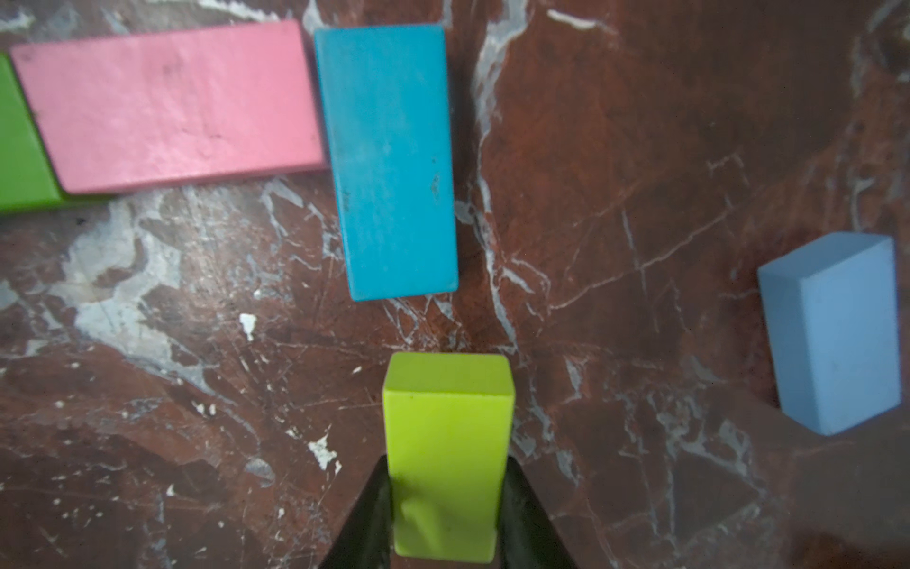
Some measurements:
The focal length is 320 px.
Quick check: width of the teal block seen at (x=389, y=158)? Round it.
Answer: Side to side, the width of the teal block seen at (x=389, y=158) is about 3cm.
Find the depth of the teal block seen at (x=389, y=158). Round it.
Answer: The depth of the teal block seen at (x=389, y=158) is 8cm.
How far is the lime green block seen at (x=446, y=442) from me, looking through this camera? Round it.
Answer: From the lens, the lime green block seen at (x=446, y=442) is about 8cm away.
